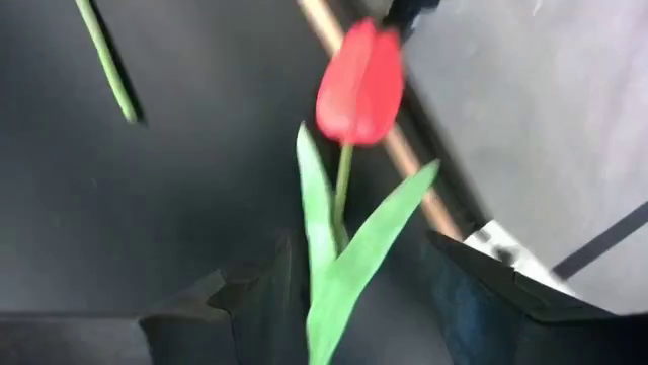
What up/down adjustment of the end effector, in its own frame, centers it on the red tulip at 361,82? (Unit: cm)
up by 4.9 centimeters

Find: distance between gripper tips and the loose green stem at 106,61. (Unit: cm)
13.3 centimeters

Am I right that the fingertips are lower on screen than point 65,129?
yes

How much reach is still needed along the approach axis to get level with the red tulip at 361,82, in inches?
1.9 inches

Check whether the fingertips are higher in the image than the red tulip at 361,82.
no

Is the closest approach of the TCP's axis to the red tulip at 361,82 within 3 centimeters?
no

